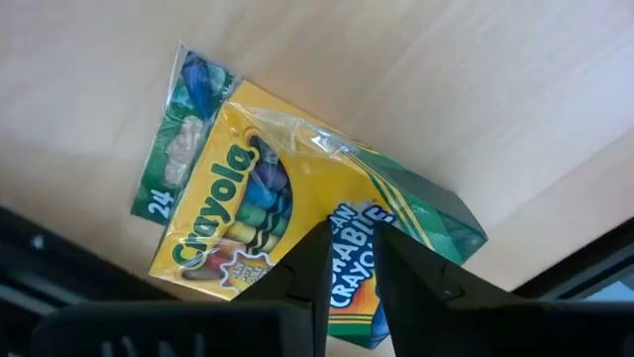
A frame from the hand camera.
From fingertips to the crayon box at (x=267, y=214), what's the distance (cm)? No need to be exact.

Approx. 3 centimeters.

